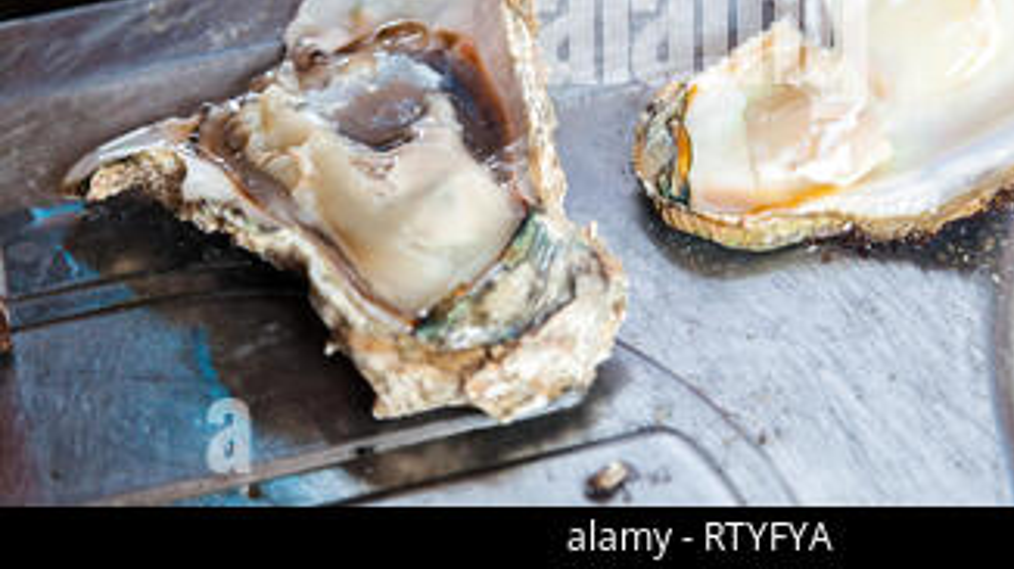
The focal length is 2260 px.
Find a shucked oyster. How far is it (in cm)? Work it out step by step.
Location: (405, 175)
Endpoints: (293, 20), (555, 399)
Size in the image = sqrt((555 - 293)^2 + (399 - 20)^2) = 461 px
Actual size: about 8.5 cm
Distance = focal length * actual size / size in the image = 2260 * 8.5 / 461 = 41.7 cm
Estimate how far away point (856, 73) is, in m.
0.440
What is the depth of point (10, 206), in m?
0.429
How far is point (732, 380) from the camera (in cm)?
40.4
